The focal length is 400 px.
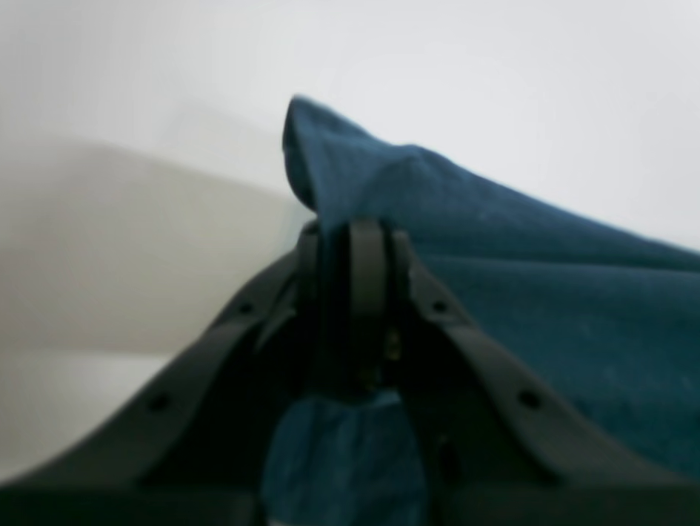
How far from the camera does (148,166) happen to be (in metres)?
0.189

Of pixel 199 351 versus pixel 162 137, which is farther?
pixel 162 137

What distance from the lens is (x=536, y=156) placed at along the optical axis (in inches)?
7.61

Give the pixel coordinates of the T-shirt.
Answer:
(609, 331)

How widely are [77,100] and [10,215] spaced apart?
0.062 metres

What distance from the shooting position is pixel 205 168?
0.189 m

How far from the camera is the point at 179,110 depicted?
7.57 inches

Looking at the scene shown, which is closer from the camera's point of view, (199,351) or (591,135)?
(199,351)

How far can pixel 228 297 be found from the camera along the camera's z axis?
0.182 meters

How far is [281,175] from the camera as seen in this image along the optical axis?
188 millimetres

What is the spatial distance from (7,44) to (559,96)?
10.74 inches

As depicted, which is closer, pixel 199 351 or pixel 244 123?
pixel 199 351

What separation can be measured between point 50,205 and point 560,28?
0.851ft

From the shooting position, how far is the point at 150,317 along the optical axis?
18.0 cm

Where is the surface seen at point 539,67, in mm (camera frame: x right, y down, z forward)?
(93, -95, 197)

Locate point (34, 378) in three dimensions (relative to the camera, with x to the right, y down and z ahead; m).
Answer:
(-0.141, 0.052, 0.178)

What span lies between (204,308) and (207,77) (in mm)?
111

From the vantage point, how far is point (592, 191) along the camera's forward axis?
0.631 feet
